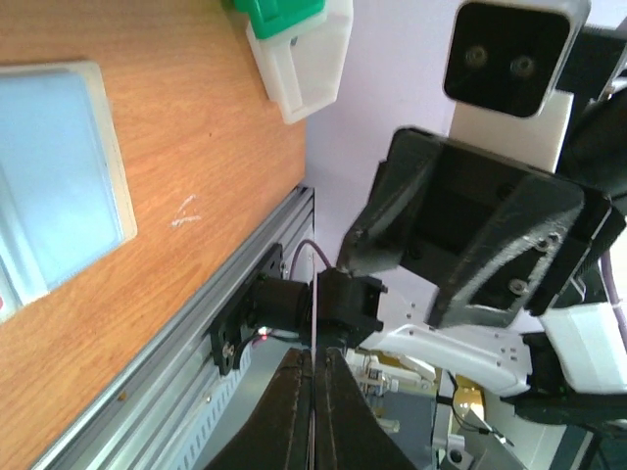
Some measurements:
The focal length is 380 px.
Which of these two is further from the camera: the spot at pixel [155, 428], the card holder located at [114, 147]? the spot at pixel [155, 428]
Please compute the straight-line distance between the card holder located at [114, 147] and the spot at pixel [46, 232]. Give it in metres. 0.062 metres
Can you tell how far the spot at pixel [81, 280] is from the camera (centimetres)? 21.6 centimetres
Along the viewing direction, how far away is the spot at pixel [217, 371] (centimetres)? 39.7 centimetres
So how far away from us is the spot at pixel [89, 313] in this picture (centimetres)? 22.5 centimetres
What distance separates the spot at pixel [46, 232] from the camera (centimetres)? 18.1 centimetres
